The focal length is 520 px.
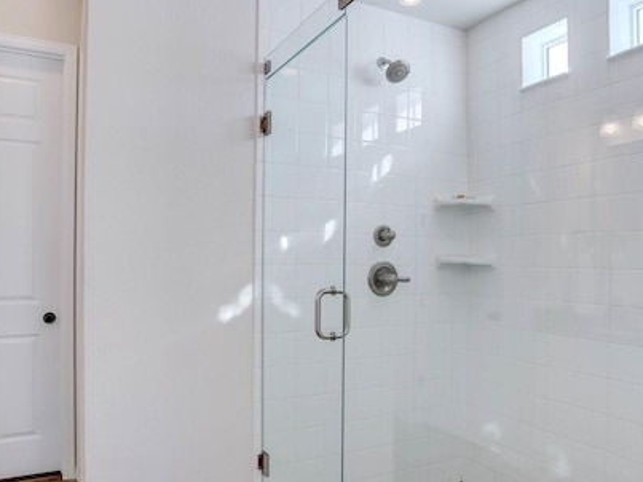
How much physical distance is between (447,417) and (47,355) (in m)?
2.14

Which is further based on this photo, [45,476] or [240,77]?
[45,476]

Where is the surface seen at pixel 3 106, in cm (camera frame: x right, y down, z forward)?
(-166, -70, 280)

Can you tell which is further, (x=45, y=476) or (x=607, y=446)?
(x=45, y=476)

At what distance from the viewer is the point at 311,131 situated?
83.2 inches

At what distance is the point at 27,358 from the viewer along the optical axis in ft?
9.18

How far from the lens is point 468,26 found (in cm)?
245

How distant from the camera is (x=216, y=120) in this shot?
216 cm

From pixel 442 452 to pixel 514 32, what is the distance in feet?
6.33

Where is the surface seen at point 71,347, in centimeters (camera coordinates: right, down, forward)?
(-136, 58, 283)

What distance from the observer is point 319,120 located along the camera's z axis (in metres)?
2.08

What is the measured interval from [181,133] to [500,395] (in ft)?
5.91

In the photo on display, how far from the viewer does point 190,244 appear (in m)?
2.09

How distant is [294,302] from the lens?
212cm

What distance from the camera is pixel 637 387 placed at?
6.24 ft

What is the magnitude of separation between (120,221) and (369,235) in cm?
98

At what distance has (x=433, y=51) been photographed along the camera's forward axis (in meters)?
2.43

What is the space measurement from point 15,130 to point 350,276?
2.03 m

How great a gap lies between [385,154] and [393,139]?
3.5 inches

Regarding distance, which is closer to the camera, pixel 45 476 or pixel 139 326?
pixel 139 326

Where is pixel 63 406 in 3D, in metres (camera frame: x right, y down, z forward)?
(-1.40, 0.90, 2.81)
